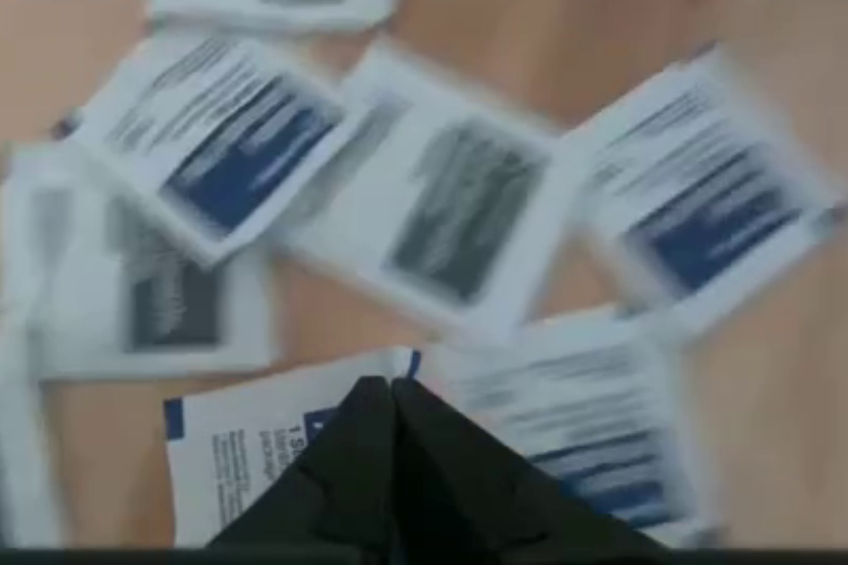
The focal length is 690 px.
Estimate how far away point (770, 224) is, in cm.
14.9
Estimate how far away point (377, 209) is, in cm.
14.7
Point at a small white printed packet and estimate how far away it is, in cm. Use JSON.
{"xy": [713, 207], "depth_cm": 15.0}
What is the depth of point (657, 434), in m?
0.14
